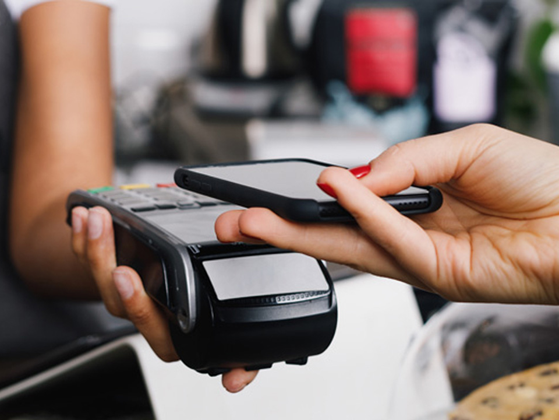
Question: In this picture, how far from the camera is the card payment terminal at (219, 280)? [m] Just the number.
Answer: 0.619

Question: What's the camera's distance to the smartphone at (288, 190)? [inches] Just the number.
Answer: 24.3

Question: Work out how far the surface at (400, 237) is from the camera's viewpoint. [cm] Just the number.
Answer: 63.7

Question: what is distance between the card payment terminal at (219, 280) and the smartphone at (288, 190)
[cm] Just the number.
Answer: 5.6

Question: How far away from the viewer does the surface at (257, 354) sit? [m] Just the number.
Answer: 0.624

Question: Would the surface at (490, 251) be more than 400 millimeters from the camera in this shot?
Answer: yes

